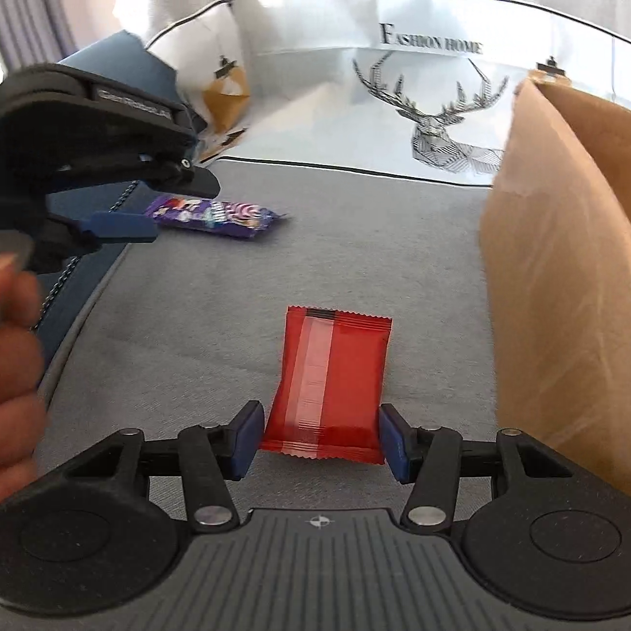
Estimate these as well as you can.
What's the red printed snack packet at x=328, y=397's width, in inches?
roughly 1.5 in
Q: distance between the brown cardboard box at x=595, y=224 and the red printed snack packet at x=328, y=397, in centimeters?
roughly 11.5 cm
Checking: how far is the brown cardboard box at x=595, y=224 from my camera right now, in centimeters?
roughly 9.3 cm
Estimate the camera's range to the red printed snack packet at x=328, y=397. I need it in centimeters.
roughly 13.2 cm
